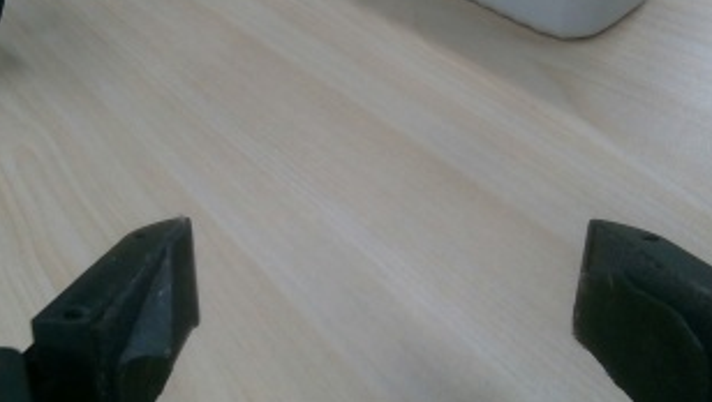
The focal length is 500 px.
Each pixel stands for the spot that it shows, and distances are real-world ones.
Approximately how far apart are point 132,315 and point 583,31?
8.63 inches

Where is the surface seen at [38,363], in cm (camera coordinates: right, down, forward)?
(-4.2, 2.1, 6.4)

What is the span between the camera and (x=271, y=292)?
0.568 ft

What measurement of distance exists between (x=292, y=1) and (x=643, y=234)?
237 millimetres

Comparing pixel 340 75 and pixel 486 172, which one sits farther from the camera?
pixel 340 75

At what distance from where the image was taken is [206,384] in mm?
156

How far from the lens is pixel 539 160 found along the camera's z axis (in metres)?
0.193

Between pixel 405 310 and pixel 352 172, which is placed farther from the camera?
pixel 352 172

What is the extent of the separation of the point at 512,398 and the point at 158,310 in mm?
108

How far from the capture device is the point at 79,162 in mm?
221

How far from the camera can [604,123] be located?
20.0cm

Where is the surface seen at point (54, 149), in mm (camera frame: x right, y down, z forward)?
(-141, -24, 229)

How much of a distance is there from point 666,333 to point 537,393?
77mm

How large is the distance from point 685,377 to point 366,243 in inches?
4.59

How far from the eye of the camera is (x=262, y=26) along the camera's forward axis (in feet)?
0.872

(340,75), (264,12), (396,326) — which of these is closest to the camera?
(396,326)

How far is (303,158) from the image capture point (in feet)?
0.681

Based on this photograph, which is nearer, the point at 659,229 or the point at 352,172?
the point at 659,229

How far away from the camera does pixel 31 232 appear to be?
7.92 inches

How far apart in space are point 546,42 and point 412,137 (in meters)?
0.082

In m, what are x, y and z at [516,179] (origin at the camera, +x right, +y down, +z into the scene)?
(0.060, -0.008, 0.189)

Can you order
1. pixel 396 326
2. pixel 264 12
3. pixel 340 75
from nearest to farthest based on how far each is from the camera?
pixel 396 326, pixel 340 75, pixel 264 12

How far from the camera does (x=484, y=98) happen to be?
0.216 m
